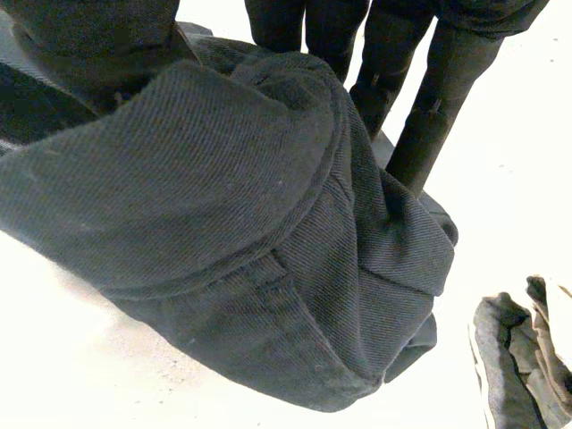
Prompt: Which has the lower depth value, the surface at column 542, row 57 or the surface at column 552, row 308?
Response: It looks like the surface at column 552, row 308 is nearer.

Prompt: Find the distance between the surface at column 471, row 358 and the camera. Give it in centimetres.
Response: It's about 29.1 cm away.

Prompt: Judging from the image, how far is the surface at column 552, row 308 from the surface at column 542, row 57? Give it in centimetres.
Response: Roughly 42.4 cm in a straight line.

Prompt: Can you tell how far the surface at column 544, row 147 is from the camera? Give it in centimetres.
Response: Looks like 54.5 cm.

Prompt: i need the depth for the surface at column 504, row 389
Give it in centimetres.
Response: Its depth is about 27.5 cm.

